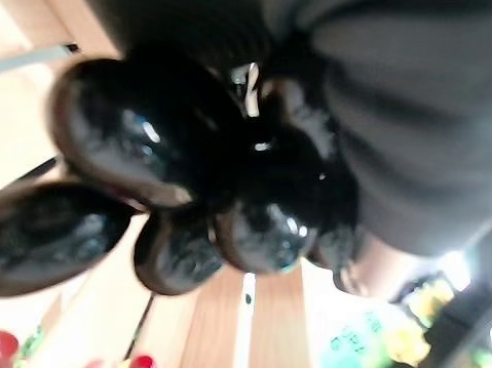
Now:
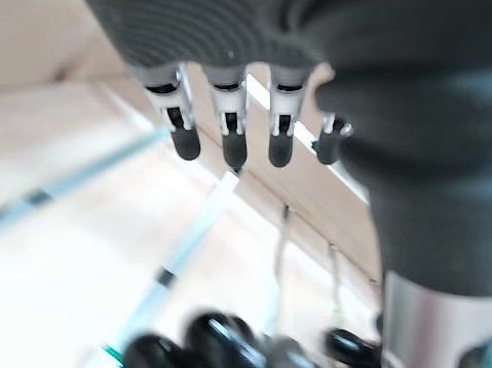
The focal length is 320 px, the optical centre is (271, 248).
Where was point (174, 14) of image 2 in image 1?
moved
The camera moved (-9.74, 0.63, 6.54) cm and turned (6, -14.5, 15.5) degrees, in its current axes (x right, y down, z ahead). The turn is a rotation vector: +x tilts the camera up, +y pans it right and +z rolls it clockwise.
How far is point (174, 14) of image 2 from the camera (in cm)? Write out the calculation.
Match in image 1: it moved, so can't triangulate
Depth ≈ 6.4 cm
